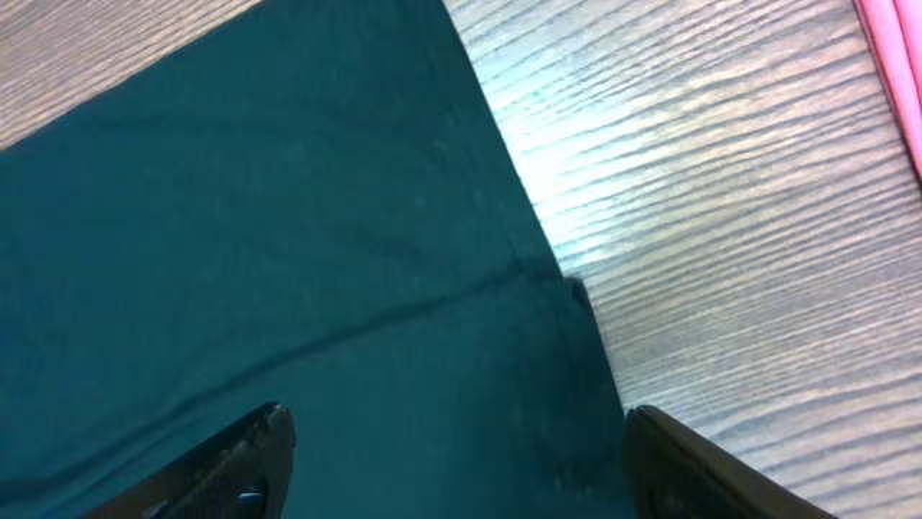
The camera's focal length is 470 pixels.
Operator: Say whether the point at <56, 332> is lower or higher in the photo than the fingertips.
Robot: Higher
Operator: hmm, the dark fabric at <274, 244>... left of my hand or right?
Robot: Left
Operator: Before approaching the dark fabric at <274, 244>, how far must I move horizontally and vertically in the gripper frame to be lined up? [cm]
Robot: Left 10.9 cm; down 3.6 cm
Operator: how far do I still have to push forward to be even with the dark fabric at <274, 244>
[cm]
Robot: About 18.1 cm
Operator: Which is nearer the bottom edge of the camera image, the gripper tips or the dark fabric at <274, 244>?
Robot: The gripper tips
